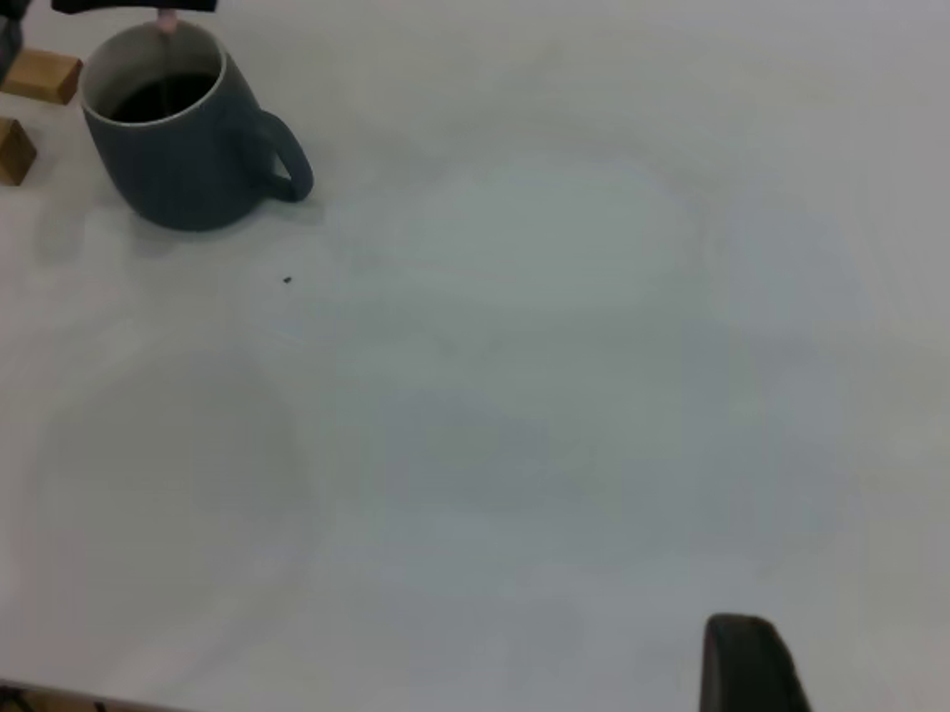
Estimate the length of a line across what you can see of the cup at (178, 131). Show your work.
True span ~ 9.6 cm
Opposite edges: (106, 168), (253, 95)
Apparent span = sqrt((253 - 106)**2 + (168 - 95)**2) = 164 px
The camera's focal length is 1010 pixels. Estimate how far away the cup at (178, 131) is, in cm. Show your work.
Depth = focal length * true span / apparent span = 1010 * 9.6 / 164 = 59.1 cm
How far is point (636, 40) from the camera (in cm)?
69.0
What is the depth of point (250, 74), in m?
0.687
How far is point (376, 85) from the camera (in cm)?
67.7
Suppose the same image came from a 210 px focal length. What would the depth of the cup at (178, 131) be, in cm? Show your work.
Depth = focal length * true span / apparent span = 210 * 9.6 / 164 = 12.3 cm
